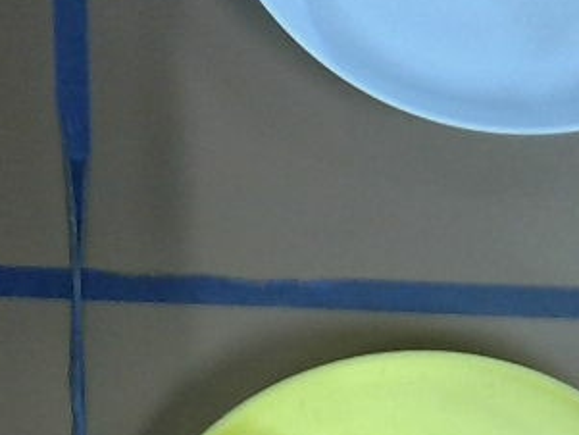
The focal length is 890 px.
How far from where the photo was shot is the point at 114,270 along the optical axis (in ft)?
0.965

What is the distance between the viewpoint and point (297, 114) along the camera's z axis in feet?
0.931

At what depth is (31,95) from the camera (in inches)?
11.22

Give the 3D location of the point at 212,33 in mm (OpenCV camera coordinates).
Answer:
(-24, -56, 280)

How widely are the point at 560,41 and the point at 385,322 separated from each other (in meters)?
0.102

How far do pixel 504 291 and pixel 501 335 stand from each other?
1.5 cm

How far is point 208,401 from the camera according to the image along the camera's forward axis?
11.86 inches

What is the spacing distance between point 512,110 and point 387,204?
48mm

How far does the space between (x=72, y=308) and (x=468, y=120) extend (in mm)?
142

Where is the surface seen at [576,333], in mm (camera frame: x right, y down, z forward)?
(95, 39, 294)

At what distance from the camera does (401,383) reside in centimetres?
29.4

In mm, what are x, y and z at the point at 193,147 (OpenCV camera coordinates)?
(-31, -22, 286)

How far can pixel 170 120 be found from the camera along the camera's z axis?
0.285 m

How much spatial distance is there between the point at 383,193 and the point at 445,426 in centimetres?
8.2

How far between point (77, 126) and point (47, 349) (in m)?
0.076

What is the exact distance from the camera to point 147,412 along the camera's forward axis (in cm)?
30.3

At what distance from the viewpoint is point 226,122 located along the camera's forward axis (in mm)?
285

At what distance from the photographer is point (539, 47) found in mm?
274
